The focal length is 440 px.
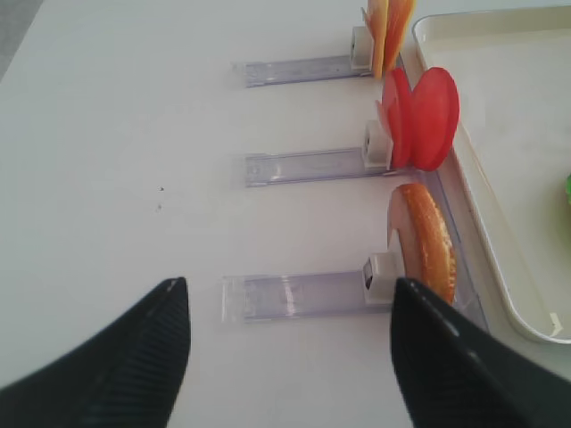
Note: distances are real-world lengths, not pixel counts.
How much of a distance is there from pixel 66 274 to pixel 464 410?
349 mm

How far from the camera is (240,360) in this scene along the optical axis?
305 mm

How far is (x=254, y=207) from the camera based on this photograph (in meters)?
0.38

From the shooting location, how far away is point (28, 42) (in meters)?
0.56

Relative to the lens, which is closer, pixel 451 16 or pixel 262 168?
pixel 262 168

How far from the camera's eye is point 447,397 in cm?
8.4

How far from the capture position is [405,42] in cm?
49.3

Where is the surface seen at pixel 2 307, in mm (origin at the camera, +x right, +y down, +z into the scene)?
(-221, 87, 342)

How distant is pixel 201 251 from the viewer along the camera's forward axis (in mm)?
359

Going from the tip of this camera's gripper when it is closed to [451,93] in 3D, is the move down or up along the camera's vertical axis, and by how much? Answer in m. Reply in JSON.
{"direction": "up", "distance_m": 0.103}

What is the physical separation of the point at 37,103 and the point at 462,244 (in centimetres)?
45.7

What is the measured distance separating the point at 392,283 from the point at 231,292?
0.12m

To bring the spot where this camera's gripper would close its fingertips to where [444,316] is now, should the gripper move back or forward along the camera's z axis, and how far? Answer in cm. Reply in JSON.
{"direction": "back", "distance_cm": 2.7}

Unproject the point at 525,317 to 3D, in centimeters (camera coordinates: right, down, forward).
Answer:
(16.8, 8.7, 31.0)

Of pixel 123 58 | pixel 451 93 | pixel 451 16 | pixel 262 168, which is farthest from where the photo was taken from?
pixel 123 58

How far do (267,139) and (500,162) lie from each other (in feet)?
0.70

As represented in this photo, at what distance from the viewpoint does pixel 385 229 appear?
35.9 cm

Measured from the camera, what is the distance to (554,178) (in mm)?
374

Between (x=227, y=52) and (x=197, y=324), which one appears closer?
(x=197, y=324)

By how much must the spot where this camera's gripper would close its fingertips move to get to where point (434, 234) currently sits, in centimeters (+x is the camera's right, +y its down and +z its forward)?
(8.0, -0.6, 12.0)

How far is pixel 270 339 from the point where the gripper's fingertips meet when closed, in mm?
206

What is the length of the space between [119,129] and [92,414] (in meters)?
0.42

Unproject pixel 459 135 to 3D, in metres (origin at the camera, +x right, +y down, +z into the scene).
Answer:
(0.162, -0.055, 0.410)

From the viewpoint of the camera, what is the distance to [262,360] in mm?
304

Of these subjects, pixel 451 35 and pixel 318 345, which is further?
pixel 451 35

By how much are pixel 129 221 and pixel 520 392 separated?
358 mm

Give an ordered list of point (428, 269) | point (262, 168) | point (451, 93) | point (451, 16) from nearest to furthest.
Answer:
1. point (428, 269)
2. point (451, 93)
3. point (262, 168)
4. point (451, 16)
